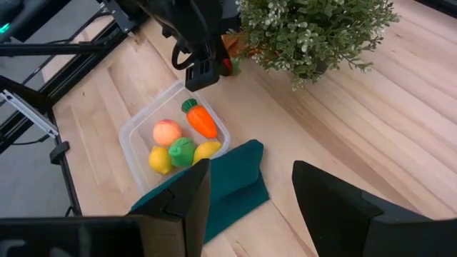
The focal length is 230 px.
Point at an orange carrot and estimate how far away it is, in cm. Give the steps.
Pixel: (202, 122)
Edges: (187, 100), (212, 137)
Span in the image = sqrt((212 - 187)**2 + (137 - 100)**2) = 45 px
Actual span ~ 8.4 cm
Depth = focal length * actual span / span in the image = 230 * 8.4 / 45 = 42.9 cm
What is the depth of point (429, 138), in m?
0.31
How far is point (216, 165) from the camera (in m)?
0.32
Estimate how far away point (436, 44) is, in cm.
34.5
